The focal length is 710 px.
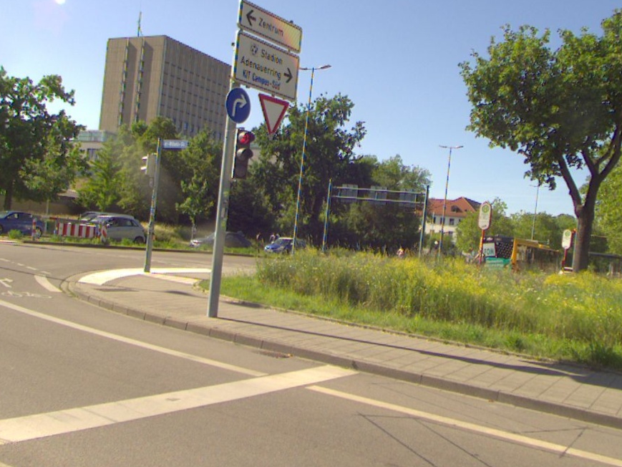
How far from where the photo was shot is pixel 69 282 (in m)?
16.0

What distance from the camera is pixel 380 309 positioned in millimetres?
14456

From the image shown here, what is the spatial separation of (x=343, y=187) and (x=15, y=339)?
66542 mm

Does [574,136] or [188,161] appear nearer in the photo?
[574,136]

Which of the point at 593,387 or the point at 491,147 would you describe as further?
the point at 491,147

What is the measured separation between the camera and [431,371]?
953 centimetres

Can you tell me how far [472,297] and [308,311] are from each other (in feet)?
10.4

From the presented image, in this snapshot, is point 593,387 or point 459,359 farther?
point 459,359

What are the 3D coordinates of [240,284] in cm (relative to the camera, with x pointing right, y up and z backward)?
(-161, -111, -1591)

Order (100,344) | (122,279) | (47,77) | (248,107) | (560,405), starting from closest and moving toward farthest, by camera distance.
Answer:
1. (560,405)
2. (100,344)
3. (248,107)
4. (122,279)
5. (47,77)

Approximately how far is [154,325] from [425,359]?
14.4 feet

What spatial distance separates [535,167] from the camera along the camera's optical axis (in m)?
26.1

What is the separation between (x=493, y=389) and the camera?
29.1 ft

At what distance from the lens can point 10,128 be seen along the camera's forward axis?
5036cm

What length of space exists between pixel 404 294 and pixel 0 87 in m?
46.9

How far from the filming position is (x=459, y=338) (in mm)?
12138

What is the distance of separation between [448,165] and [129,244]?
1821 inches

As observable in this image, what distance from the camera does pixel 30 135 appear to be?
1966 inches

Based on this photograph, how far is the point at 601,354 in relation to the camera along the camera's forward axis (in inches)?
438

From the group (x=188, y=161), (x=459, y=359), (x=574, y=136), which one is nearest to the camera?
(x=459, y=359)

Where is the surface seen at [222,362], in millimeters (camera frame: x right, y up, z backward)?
(-1125, -1574, -8871)

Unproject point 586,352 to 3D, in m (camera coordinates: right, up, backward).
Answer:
(4.37, -1.82, -11.32)

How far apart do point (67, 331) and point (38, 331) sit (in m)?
0.40
